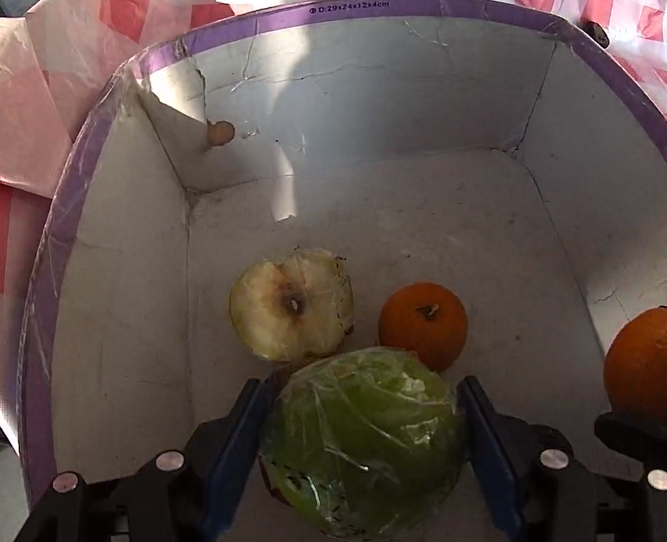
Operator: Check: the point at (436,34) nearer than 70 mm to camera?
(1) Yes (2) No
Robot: 2
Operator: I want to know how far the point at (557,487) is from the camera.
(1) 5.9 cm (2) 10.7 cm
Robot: 1
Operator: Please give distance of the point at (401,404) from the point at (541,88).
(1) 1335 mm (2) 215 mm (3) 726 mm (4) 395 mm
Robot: 2
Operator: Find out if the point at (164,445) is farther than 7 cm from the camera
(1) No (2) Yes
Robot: 2
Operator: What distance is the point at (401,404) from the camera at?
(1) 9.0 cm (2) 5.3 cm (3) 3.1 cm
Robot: 1
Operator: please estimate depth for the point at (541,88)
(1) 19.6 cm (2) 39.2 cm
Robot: 1
